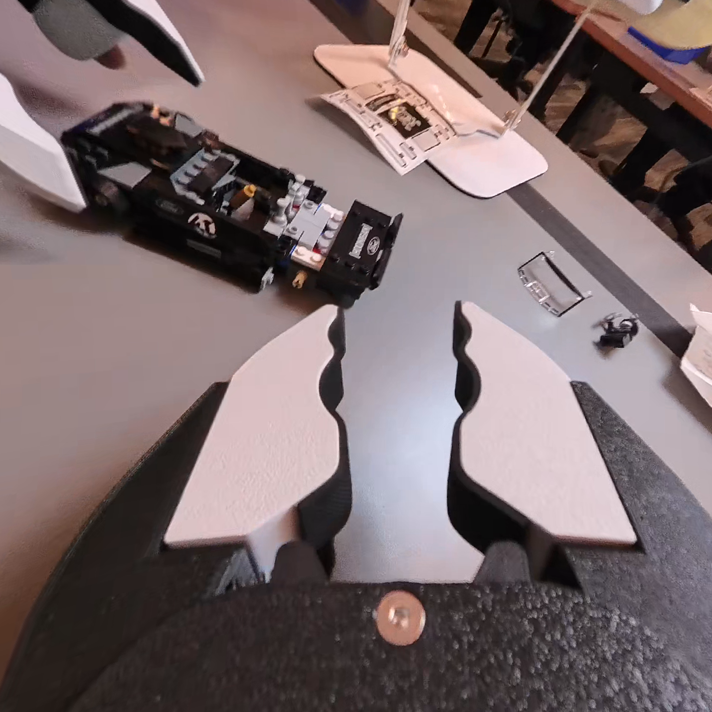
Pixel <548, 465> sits 71 mm from the camera.
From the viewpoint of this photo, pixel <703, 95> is 1099 mm away.
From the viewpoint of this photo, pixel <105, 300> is 188 mm away.
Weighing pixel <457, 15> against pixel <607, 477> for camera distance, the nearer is pixel <607, 477>.
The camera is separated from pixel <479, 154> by 364 mm.
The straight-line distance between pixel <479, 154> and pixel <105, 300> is 333 mm.
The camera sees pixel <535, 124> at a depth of 470 mm.
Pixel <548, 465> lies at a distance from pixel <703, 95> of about 1702 mm.
